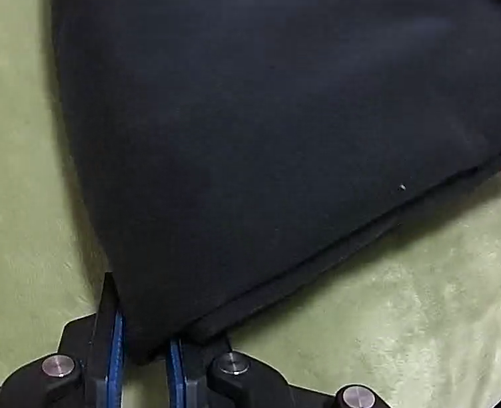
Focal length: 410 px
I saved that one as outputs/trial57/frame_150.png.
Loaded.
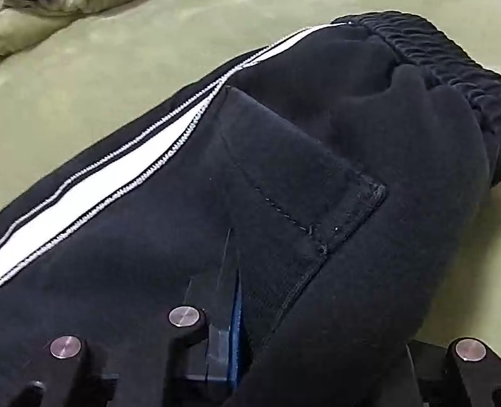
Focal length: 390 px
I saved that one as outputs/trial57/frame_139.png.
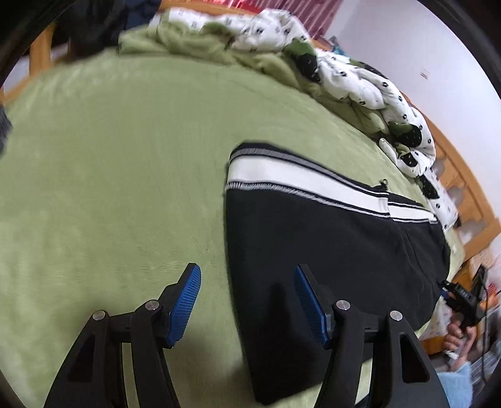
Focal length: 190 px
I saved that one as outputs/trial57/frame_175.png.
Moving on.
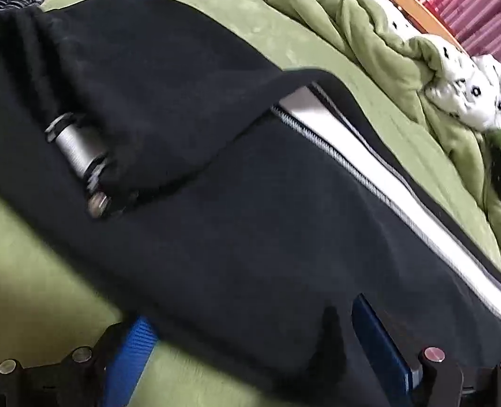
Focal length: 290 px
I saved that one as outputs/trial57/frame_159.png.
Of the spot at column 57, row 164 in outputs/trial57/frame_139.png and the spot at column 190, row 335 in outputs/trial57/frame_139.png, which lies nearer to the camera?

the spot at column 190, row 335 in outputs/trial57/frame_139.png

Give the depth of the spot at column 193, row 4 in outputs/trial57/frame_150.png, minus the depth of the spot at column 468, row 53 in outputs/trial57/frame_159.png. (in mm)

-1366 mm

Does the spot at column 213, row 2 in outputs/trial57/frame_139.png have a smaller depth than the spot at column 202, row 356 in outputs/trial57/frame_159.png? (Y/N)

N

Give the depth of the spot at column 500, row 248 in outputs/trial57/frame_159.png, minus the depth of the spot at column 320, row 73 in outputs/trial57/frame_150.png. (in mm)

381 mm

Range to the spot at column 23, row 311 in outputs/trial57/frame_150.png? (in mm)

110 mm

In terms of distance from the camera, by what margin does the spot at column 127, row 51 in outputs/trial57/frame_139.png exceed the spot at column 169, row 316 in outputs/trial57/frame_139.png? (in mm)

349 mm

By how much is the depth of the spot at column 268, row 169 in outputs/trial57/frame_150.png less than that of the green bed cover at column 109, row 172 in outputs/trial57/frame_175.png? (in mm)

31 mm

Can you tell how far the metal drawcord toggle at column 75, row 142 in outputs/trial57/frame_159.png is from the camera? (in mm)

102 mm

